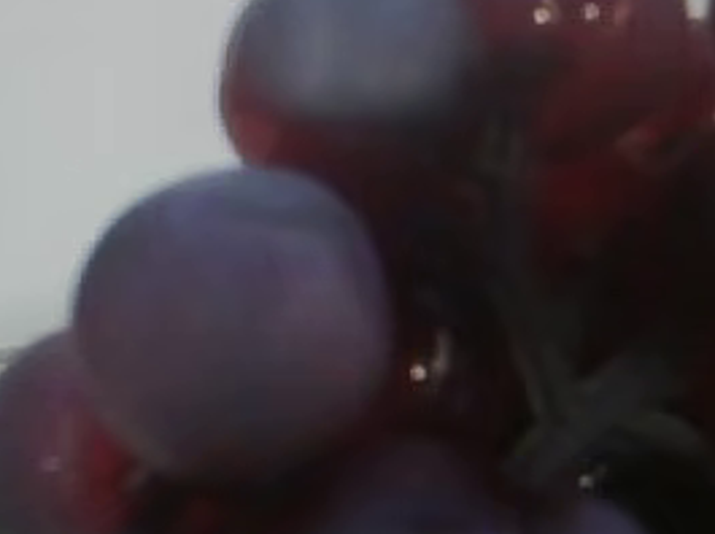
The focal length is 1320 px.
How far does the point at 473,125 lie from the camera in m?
0.092

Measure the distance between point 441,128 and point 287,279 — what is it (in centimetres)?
2.1

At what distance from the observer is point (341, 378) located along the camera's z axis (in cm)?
7.5

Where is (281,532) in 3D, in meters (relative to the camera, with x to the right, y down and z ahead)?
(-0.004, 0.016, 0.081)

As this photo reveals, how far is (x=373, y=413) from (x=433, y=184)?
0.057ft

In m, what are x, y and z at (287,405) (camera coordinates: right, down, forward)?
(-0.004, 0.008, 0.074)

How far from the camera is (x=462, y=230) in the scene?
93 millimetres

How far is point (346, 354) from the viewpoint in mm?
75

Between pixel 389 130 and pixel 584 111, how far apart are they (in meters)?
0.015

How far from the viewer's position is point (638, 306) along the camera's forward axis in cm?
9.1

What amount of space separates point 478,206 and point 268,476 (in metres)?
0.026

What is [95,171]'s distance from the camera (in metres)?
0.372

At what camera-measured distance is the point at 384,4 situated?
0.090 metres

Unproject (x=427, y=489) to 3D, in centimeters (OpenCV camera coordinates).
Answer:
(0.4, 1.3, 7.7)

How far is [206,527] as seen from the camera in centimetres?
8.9

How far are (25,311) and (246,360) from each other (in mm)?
281

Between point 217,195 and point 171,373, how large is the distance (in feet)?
0.038

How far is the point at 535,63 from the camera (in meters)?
0.091
